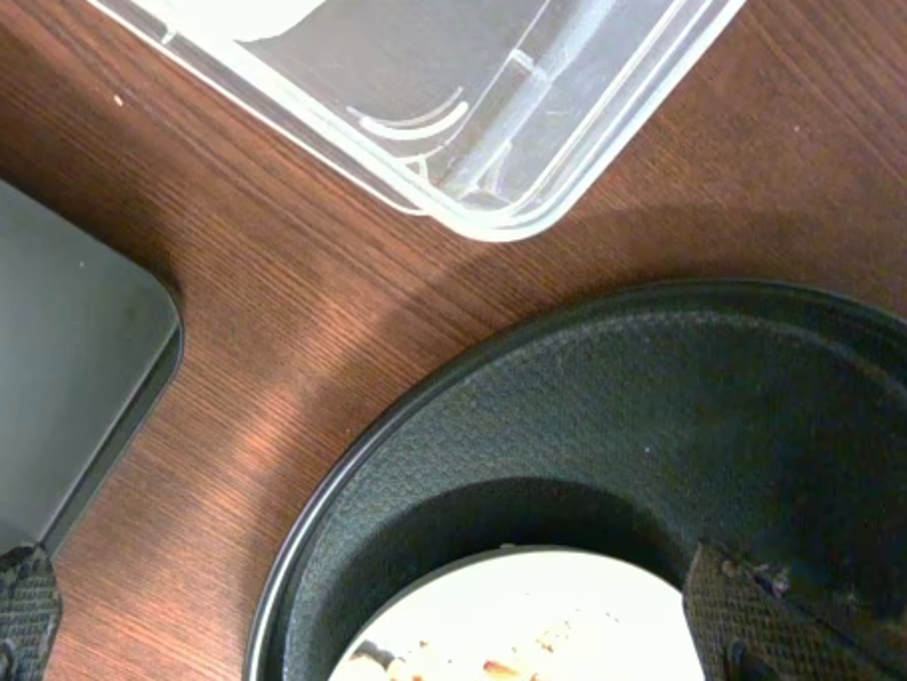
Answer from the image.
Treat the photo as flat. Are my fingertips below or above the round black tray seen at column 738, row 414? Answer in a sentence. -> The fingertips appear below the round black tray seen at column 738, row 414 in the photo.
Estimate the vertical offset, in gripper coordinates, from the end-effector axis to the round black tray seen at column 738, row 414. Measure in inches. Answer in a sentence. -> It's 2.9 in down.
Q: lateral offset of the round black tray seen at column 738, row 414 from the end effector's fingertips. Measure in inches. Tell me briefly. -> About 6.1 in right.
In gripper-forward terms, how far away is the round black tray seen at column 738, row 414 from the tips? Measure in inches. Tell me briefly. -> About 6.4 in.
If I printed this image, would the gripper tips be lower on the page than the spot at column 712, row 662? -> No.
